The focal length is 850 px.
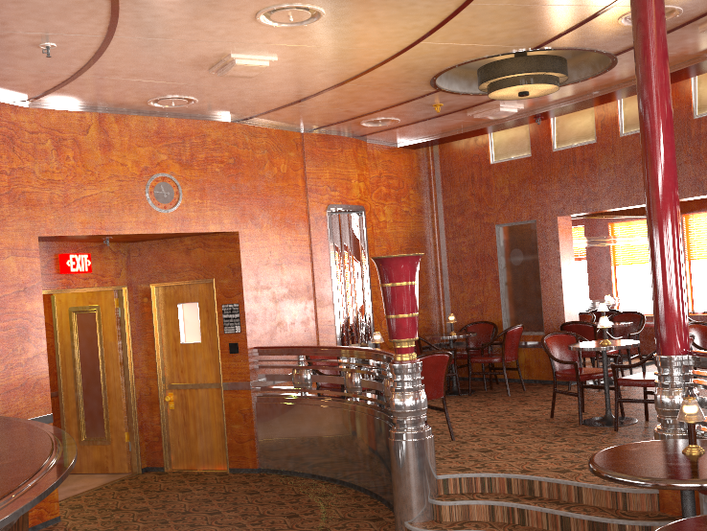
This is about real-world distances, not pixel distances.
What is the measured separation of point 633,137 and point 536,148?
4.69 feet

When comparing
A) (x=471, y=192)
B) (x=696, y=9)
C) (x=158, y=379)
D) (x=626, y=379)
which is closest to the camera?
(x=696, y=9)

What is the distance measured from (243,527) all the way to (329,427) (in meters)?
1.49

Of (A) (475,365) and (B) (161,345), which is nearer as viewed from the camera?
(B) (161,345)

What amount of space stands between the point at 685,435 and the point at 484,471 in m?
1.56

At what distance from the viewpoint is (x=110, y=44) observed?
5.91 m

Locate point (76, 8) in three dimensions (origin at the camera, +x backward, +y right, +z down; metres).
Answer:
(-5.13, -1.64, -1.53)

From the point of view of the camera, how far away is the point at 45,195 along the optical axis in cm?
743

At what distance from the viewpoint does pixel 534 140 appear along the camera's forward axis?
34.4 feet

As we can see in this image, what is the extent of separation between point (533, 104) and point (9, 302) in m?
5.58

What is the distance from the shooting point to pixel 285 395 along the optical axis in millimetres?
8437

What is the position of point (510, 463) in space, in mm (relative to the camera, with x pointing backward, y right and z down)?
(-6353, 1184, 1494)

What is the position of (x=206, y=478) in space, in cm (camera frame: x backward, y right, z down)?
(-852, -147, 214)

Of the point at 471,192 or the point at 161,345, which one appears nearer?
the point at 161,345

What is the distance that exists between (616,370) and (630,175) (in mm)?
2531

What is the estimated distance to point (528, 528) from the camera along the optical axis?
5583 millimetres

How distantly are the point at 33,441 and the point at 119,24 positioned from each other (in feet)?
8.70

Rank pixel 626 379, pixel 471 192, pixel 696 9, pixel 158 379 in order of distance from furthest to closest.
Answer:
pixel 471 192 > pixel 158 379 > pixel 626 379 > pixel 696 9

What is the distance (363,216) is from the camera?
402 inches

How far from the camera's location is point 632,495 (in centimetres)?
534

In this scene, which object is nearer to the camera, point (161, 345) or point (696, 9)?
point (696, 9)

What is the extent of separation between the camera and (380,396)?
23.9ft

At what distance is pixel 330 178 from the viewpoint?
973cm
